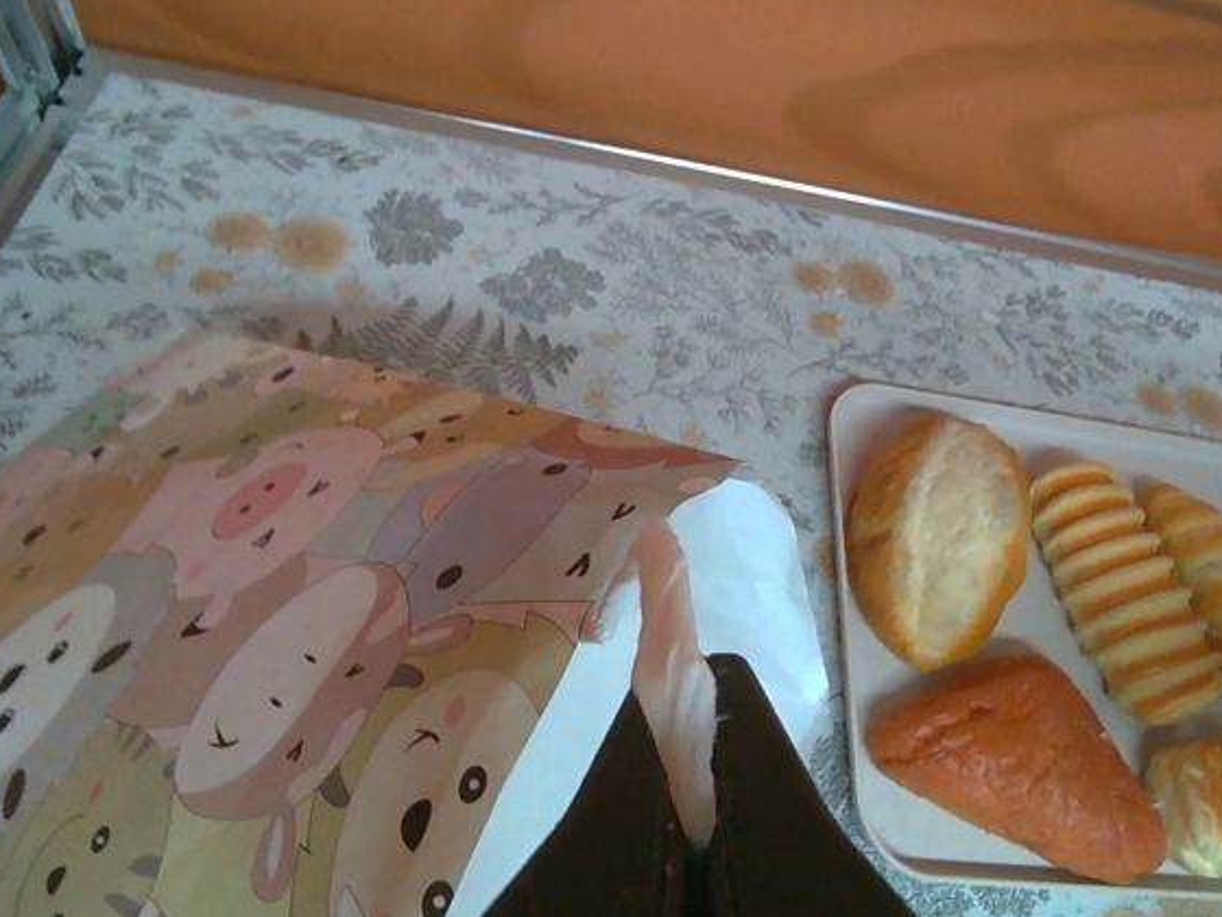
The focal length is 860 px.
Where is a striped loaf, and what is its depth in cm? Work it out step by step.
Position in the image: (1140, 629)
Endpoints: (1059, 467), (1183, 715)
Apparent span = √((1183 − 1059)² + (715 − 467)²) = 277 px
Actual span ≈ 14.1 cm
Depth = focal length × actual span / apparent span = 860 × 14.1 / 277 = 43.8 cm
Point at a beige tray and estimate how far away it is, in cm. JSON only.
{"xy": [926, 839], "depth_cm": 39.5}
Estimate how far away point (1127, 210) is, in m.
0.673
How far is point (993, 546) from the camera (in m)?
0.420
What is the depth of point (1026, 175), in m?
0.645
